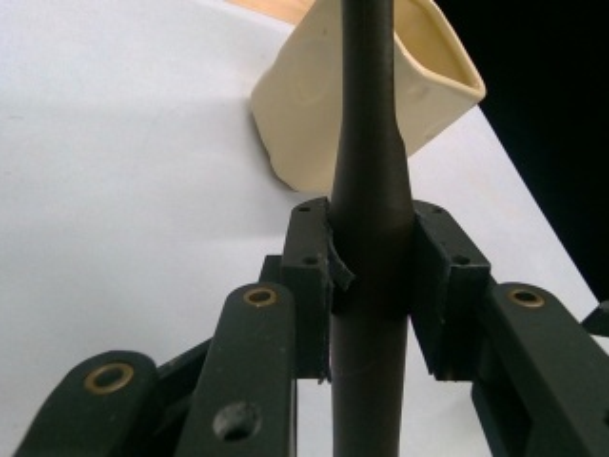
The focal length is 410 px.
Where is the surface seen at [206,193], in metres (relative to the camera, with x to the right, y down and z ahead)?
(-0.052, -0.019, 0.221)

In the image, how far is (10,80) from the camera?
0.188 meters

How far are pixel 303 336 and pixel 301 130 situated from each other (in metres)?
0.165

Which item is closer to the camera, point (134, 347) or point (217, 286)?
point (134, 347)

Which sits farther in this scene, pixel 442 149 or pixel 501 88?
pixel 501 88

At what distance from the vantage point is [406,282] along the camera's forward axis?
0.308 feet

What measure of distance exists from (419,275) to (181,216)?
14.4 cm

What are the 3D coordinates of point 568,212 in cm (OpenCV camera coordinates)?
(70.7, -4.3, 106.9)

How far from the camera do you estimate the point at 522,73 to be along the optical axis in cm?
112.1

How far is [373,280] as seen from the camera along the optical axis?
9.2cm

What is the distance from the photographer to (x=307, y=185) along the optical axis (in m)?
0.246

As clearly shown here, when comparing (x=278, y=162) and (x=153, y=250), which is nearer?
(x=153, y=250)

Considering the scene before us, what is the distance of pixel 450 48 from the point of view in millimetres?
239

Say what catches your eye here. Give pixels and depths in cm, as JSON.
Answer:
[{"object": "handle", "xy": [372, 237], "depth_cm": 9.0}, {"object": "cup", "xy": [311, 105], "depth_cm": 21.8}]

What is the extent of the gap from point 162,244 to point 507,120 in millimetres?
1216

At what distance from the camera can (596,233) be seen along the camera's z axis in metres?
1.024

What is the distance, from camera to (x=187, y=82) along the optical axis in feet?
0.830

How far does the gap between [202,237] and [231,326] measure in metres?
0.147
